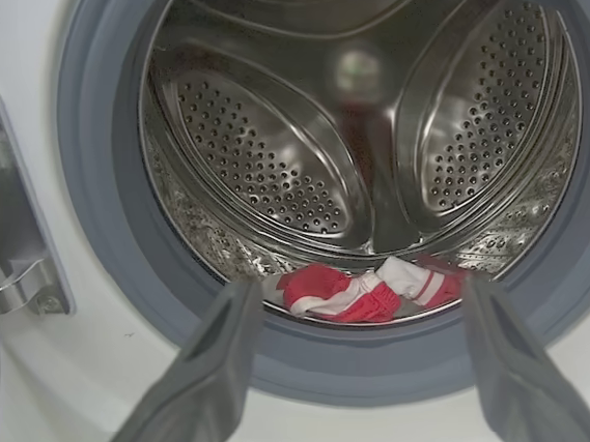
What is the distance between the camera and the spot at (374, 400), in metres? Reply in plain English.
The spot at (374, 400) has a depth from the camera of 0.358 m.
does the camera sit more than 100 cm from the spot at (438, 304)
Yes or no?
no
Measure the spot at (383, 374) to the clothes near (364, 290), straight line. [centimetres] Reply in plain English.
distance from the spot at (383, 374) to the clothes near (364, 290) is roughly 9.1 cm
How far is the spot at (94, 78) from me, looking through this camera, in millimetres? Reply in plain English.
Measured from the camera, the spot at (94, 78) is 283 mm away.
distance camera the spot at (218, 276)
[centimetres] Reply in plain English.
In camera coordinates, the spot at (218, 276) has a depth of 42.8 cm.
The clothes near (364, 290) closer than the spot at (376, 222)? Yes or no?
yes
